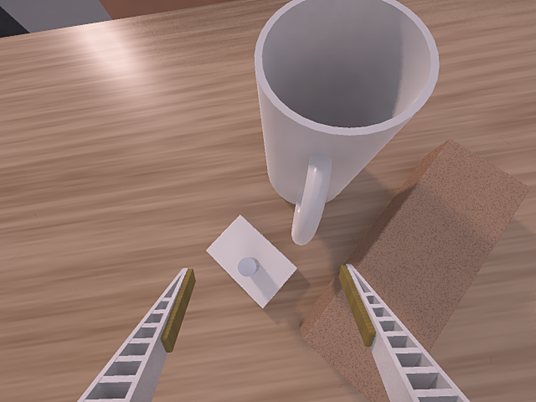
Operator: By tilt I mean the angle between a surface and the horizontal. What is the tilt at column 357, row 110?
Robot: 90 degrees
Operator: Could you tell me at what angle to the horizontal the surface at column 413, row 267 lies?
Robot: 0 degrees
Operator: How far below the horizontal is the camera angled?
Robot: 76 degrees
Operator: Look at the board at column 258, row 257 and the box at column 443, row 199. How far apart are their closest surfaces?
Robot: 3 centimeters
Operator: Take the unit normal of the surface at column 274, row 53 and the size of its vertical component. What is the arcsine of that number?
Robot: 0 degrees
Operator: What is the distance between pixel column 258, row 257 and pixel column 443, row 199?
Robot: 14 centimeters
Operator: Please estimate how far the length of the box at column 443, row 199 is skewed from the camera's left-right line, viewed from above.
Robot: 50 degrees
